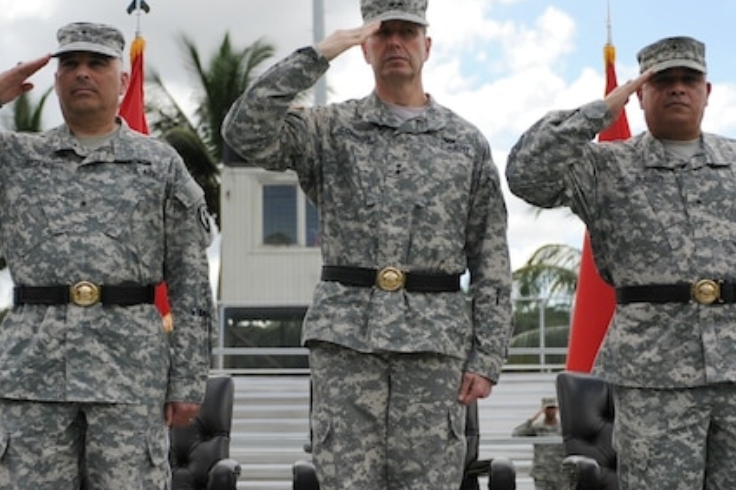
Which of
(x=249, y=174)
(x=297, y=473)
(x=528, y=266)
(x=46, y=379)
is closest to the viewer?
(x=46, y=379)

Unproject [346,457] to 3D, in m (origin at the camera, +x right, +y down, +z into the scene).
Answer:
(-0.06, 0.60, 3.43)

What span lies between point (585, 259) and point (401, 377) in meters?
2.60

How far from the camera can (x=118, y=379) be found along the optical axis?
338 cm

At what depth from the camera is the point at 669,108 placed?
12.0ft

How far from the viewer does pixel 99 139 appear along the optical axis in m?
3.59

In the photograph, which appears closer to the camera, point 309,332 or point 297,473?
point 309,332

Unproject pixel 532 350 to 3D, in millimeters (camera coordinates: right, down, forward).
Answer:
(2082, 1333, 15292)

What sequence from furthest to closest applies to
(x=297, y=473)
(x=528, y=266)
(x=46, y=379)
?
(x=528, y=266), (x=297, y=473), (x=46, y=379)

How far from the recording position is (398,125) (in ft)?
11.6

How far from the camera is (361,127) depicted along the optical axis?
3.57m

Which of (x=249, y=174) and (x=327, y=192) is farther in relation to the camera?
(x=249, y=174)

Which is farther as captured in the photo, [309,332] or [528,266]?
[528,266]

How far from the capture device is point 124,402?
3.38 metres

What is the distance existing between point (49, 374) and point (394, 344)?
0.96m

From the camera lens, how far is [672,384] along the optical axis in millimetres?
3469

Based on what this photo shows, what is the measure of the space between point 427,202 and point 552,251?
65.6ft

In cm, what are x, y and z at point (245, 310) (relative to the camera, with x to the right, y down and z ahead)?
(-191, 102, 1891)

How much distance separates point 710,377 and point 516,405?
1309 cm

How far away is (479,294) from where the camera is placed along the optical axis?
3594 mm

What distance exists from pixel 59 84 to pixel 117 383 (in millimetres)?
890

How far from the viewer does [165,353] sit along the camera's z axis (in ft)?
11.6

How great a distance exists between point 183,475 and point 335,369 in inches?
58.5
